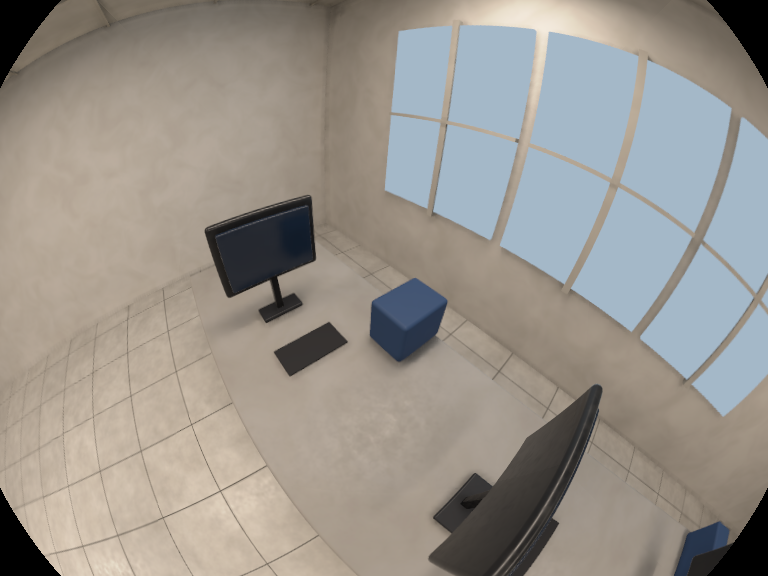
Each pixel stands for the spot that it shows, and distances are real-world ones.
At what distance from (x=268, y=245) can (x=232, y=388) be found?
725mm

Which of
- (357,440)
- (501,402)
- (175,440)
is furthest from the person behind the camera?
(175,440)

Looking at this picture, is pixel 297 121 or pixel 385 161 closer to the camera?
pixel 385 161

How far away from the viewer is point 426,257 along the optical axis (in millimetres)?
2732

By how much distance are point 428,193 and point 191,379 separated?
108.88 inches

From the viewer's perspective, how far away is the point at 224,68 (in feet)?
5.736

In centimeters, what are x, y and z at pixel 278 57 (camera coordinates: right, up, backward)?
(-125.2, 273.6, -205.6)

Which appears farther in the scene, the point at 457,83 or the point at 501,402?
the point at 457,83

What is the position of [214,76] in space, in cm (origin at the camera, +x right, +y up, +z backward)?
(-184.3, 229.9, -173.6)

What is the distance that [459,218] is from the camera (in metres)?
2.171

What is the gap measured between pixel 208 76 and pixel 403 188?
2.582 meters

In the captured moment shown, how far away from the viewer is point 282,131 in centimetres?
273.2

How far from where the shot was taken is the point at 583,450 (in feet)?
1.271

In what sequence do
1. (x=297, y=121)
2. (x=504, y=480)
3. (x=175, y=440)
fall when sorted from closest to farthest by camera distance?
(x=504, y=480) < (x=175, y=440) < (x=297, y=121)

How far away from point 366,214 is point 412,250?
2.697 ft

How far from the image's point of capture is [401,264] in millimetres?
3090

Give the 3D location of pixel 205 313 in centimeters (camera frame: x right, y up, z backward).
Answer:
(-114.0, -16.3, -139.3)

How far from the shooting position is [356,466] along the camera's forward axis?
0.866 metres

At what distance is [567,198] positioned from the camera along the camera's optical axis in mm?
1392

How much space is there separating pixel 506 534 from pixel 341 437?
801 millimetres

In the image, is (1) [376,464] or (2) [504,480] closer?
(2) [504,480]

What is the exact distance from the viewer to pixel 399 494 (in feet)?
2.575

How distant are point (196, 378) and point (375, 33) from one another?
3789 mm
